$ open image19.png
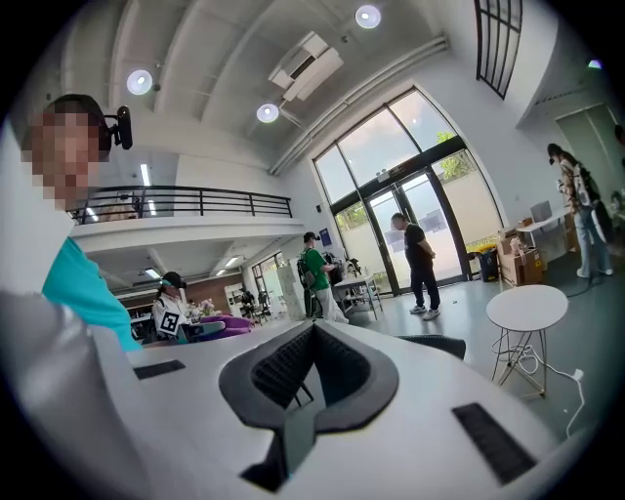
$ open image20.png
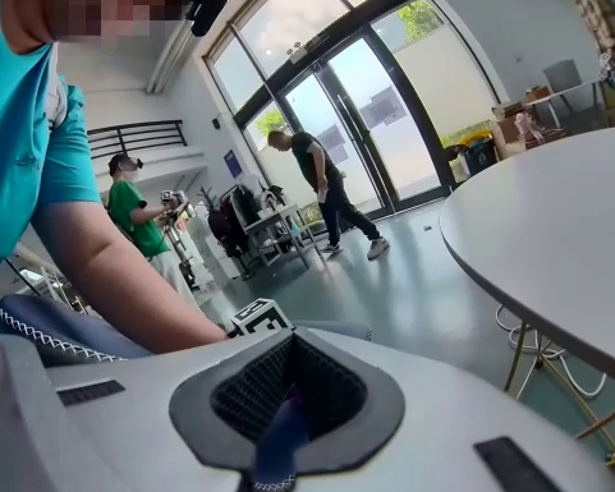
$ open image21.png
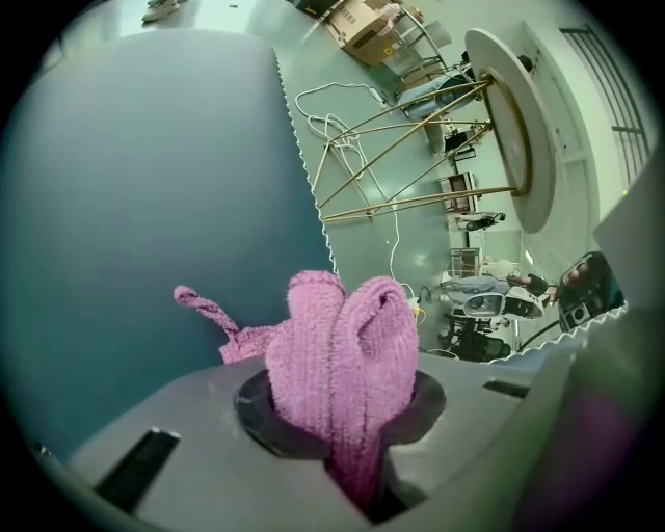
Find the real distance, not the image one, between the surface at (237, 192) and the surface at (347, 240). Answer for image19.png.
about 10.9 feet
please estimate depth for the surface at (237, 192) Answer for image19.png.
about 12.3 feet
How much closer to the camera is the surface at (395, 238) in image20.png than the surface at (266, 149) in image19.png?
9.9 feet
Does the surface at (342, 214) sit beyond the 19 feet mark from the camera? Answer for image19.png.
no
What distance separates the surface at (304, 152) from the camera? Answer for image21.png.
about 1.9 feet
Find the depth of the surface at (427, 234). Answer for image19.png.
about 8.5 feet
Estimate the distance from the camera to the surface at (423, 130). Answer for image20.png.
about 6.4 feet
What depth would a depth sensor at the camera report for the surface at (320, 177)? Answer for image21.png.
about 2.1 feet
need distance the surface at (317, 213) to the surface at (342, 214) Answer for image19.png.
about 2.3 feet
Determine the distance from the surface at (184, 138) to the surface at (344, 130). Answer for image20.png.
about 11.7 feet
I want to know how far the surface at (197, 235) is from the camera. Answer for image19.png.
about 8.5 feet
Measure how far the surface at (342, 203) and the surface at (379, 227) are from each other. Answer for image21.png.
about 1.0 feet
